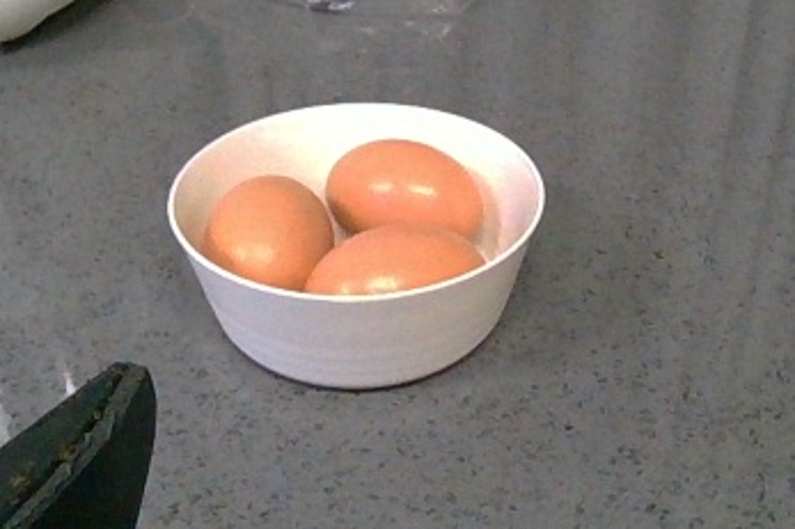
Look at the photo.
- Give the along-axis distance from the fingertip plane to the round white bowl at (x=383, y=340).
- Something like 12.6 centimetres.
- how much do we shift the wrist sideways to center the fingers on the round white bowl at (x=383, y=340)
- 2.3 centimetres left or so.
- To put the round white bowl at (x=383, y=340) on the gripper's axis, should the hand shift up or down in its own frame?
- You'd move down.
